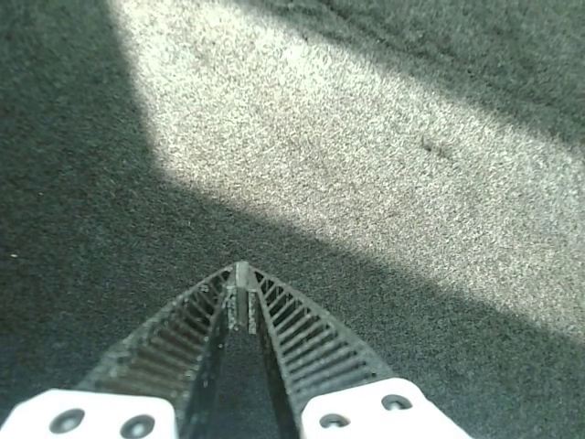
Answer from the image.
[request] i need the depth for the tabletop at <383, 155>
(Unit: m)
[reply] 0.160 meters from the camera.
[request] Find the depth of point <464, 323>. (Unit: m)
[reply] Roughly 0.162 meters.
[request] Need depth of point <568, 133> from the camera. (Unit: m)
[reply] Its depth is about 0.165 meters.
